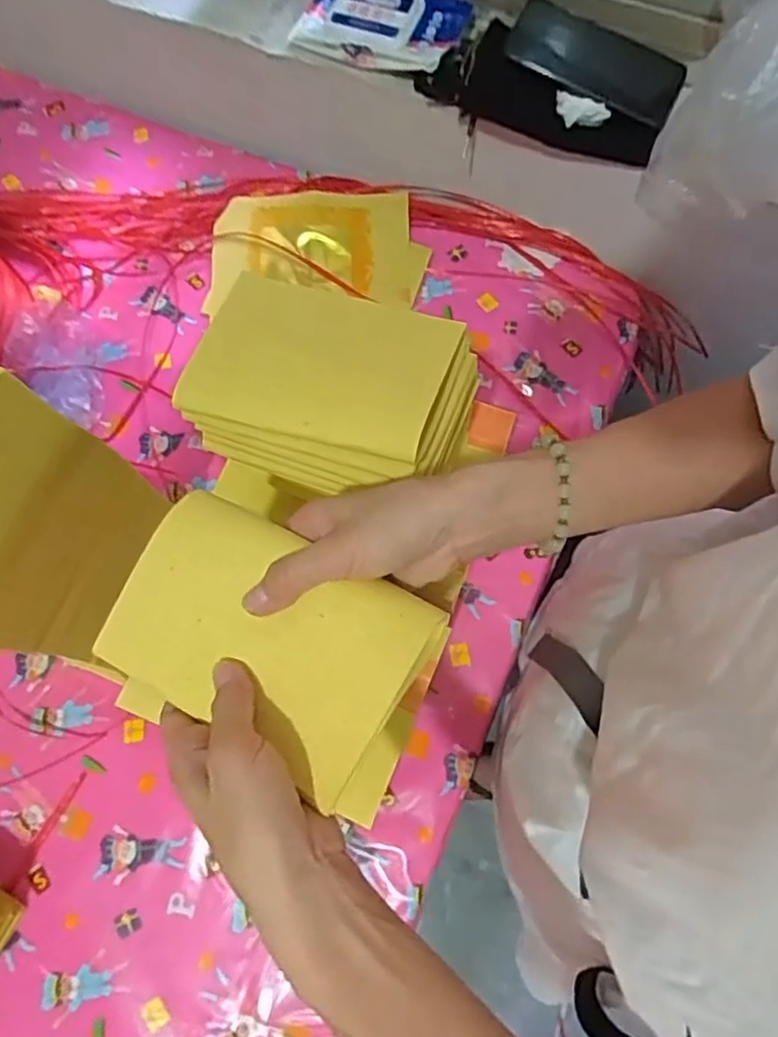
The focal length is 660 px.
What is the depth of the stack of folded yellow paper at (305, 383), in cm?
44.5
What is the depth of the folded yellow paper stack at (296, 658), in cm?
34.0
